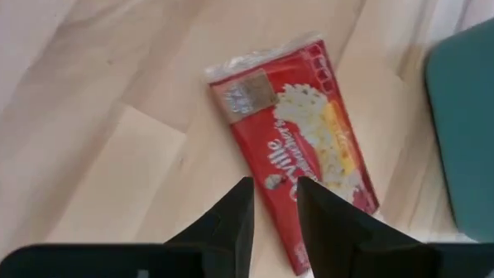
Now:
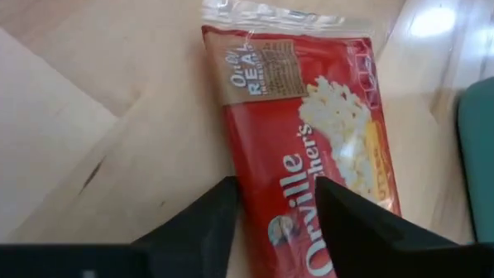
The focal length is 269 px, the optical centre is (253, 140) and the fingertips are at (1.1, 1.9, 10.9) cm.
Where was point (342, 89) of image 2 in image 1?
[303, 87]
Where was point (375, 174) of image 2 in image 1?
[334, 136]
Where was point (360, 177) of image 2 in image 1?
[322, 140]
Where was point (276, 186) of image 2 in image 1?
[267, 159]
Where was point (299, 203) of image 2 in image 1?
[283, 165]
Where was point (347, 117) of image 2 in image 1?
[308, 106]
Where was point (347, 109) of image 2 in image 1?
[307, 101]
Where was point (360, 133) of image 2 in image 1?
[319, 114]
